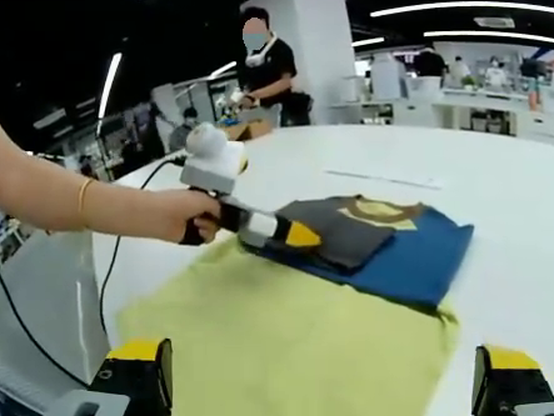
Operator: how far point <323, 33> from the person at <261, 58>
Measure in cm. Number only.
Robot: 185
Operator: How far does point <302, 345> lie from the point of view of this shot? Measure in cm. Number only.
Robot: 22
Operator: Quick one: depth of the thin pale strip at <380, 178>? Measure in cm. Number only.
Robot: 54
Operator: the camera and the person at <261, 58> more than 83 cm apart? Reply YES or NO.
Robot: YES
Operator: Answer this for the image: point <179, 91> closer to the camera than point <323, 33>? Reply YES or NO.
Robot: NO
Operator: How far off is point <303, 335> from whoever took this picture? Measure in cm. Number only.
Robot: 23
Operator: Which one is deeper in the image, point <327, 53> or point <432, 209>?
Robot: point <327, 53>
